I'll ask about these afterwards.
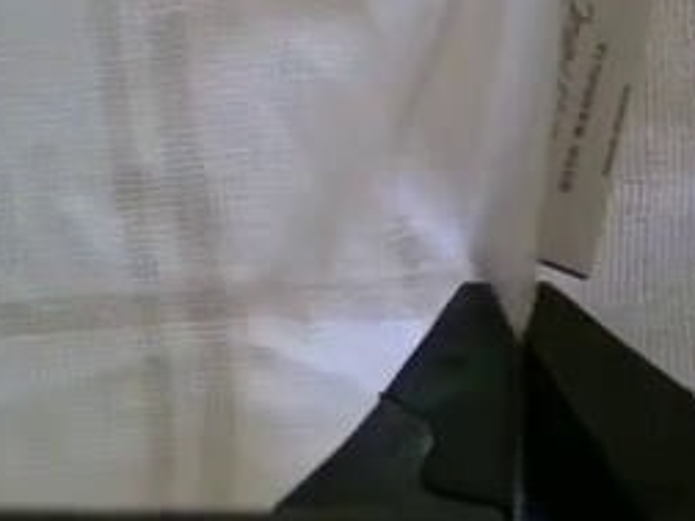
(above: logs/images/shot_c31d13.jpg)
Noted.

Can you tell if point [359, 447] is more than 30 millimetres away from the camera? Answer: Yes.
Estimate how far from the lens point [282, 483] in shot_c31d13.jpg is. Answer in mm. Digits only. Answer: 183
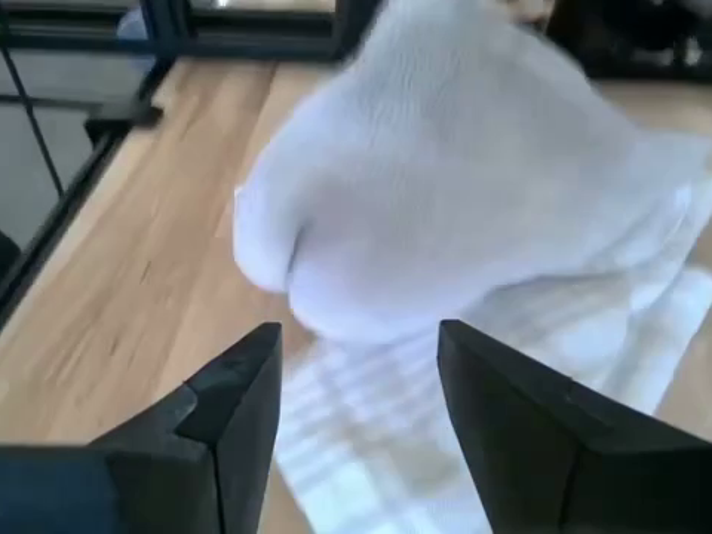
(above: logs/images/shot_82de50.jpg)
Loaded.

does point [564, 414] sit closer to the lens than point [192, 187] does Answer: Yes.
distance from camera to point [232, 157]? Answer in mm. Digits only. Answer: 347
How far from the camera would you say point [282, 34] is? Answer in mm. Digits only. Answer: 438
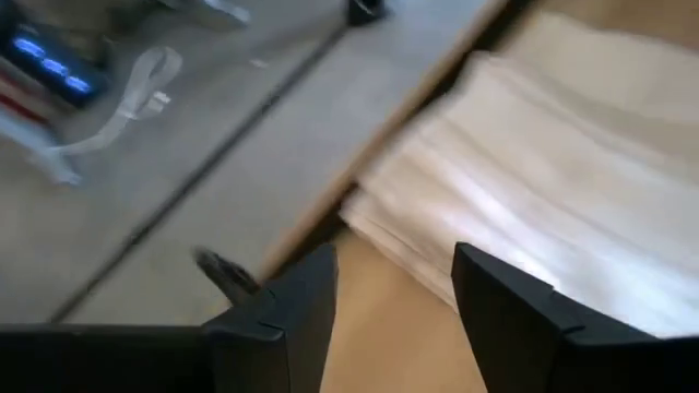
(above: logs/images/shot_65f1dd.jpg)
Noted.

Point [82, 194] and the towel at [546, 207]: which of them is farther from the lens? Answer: point [82, 194]
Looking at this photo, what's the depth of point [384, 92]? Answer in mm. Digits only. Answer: 1377
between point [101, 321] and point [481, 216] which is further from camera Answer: point [101, 321]
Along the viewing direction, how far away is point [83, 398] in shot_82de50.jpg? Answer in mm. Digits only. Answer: 224
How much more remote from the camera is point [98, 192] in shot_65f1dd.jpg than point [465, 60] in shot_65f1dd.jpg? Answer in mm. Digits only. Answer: 1349
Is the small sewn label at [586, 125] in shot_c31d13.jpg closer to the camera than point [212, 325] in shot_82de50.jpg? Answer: Yes.
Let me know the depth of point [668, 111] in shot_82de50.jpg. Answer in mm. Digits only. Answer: 401
